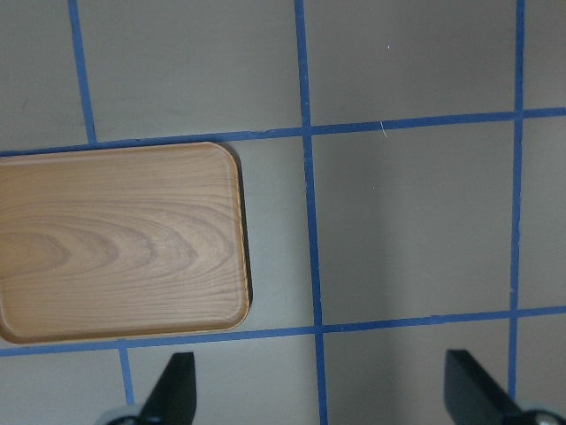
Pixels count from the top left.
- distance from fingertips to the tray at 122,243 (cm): 38.2
